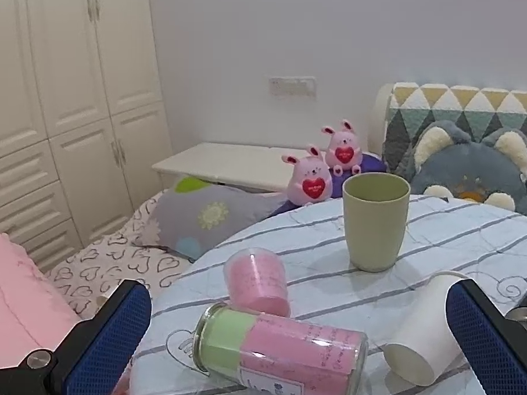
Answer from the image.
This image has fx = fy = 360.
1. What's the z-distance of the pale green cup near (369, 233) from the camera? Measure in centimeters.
Approximately 39.5 cm
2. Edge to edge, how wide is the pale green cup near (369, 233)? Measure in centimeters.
Approximately 7.2 cm
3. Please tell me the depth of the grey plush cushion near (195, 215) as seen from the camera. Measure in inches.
Approximately 50.1 in
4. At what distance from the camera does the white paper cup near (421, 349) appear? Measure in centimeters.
Approximately 24.0 cm
